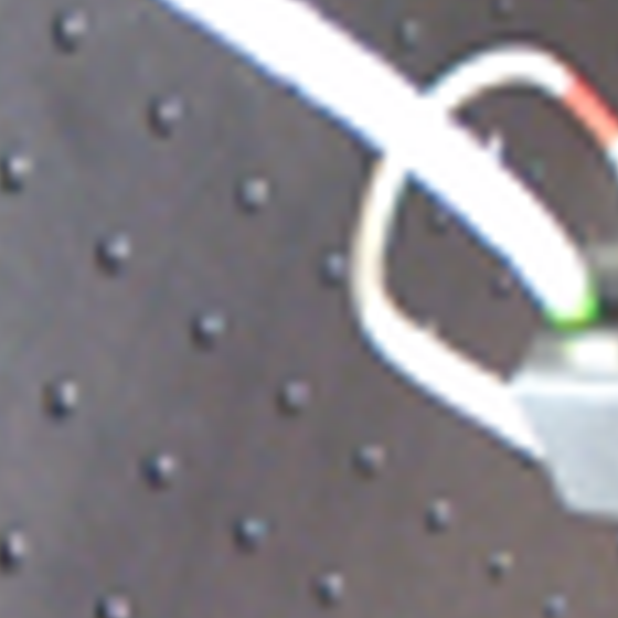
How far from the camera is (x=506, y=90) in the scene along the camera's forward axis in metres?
0.288

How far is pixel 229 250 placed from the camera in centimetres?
23.8

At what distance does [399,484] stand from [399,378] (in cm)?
1.9

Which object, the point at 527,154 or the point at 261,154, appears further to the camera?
the point at 527,154

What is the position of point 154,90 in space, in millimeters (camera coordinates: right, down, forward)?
(-32, -34, 227)

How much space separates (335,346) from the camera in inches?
9.99

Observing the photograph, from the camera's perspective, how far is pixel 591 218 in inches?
12.10

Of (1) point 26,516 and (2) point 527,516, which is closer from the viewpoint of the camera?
(1) point 26,516

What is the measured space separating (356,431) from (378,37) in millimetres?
70

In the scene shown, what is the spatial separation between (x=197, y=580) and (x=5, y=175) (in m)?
0.075

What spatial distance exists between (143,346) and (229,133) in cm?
4.0

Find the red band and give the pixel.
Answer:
[612, 133]

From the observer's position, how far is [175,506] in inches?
9.01

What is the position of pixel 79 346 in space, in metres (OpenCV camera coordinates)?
(-0.045, 0.005, 0.217)

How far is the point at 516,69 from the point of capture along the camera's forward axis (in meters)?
0.286

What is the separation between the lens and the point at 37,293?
21.2 cm

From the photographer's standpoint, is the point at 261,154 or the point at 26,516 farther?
the point at 261,154

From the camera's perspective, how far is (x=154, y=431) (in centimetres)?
22.6
